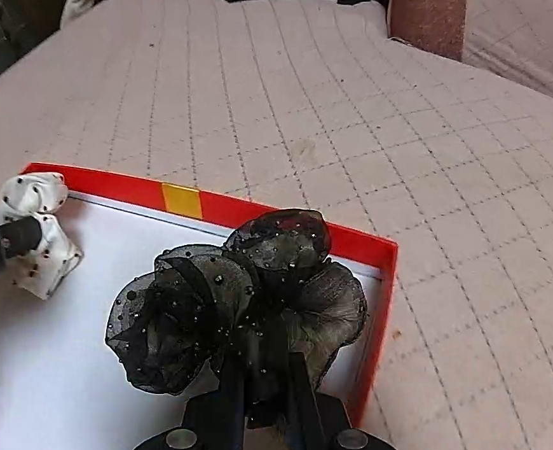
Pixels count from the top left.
Between point (x=366, y=383) and point (x=319, y=119), what's the distance? [cm] Leave out the unit.
21.8
Is point (x=51, y=394) less than 24 centimeters away from where the picture was taken?
yes
How far into the scene is point (x=424, y=210), counting from the camera? [cm] Leave out the unit.
23.5
How far does the camera sit from point (x=69, y=384)? [cm] Leave out the unit.
16.9
Point (x=128, y=14) nearer to the lens than point (x=281, y=351)?
no
Give the 3D distance separating point (x=69, y=384) and point (x=51, y=394). [cm] Leave out the unit.
1.3
Tell me the distance from the camera to point (x=319, y=119). [cm] Leave out the unit.
30.3
Looking at this photo, what's the depth of point (x=366, y=383)? [cm] Leave out the unit.
14.2
